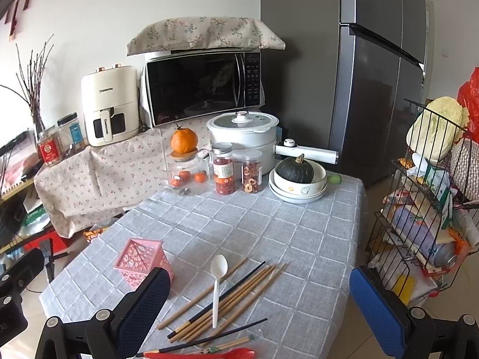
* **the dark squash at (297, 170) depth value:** 55.3 cm
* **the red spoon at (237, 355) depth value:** 28.1 cm
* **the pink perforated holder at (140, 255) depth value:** 37.4 cm
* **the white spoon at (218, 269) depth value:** 41.3 cm
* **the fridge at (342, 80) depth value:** 64.3 cm
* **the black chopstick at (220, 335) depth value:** 30.9 cm
